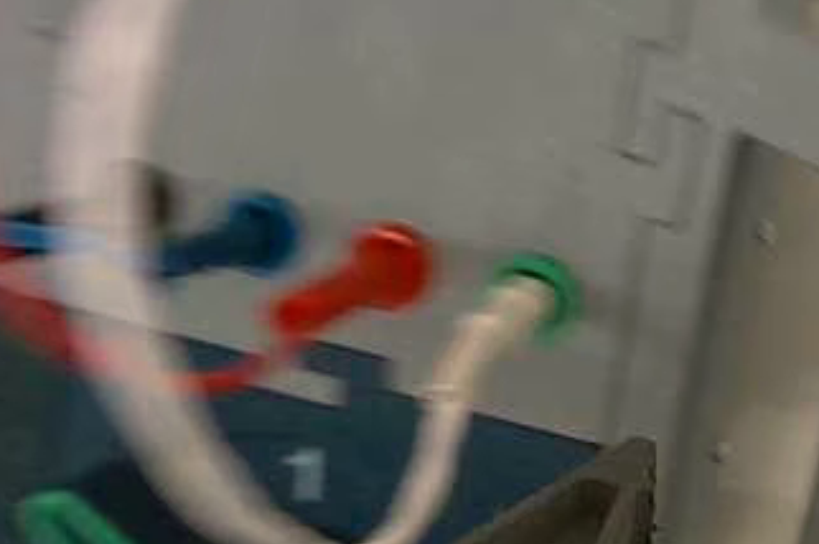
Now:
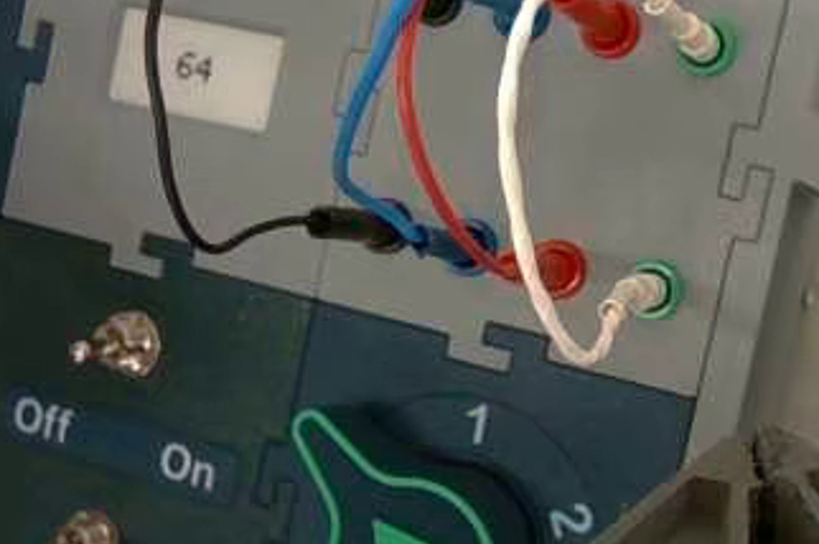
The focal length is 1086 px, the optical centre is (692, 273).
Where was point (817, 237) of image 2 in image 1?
[774, 173]
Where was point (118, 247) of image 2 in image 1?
out of view
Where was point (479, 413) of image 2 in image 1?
[307, 461]
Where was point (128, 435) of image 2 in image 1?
out of view
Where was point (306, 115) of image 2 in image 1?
out of view
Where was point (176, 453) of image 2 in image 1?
out of view
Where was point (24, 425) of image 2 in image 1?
out of view
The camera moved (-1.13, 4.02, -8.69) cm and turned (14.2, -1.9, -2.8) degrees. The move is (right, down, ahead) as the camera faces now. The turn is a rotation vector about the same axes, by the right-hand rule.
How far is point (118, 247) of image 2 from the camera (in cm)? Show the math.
In image 1: out of view, so can't triangulate
Depth by eye ≈ 28.6 cm
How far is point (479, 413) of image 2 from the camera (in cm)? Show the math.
In image 1: (307, 461)
Lens distortion: small
With the camera's turn undone = (307, 461) rotated by (-14.2, 1.9, 2.8) degrees = (304, 733)
Disparity in y = 733 − 413 = 320 px
Pixels from centre = 733 − 273 = 460 px
Depth = (focal length × move down − pixels from centre × move ahead) / disparity = (1086 × 4.02 − 460 × (-8.69)) / 320 = (4365.72 − (-3997.4)) / 320 = 8363.12 / 320 = 26.1 cm
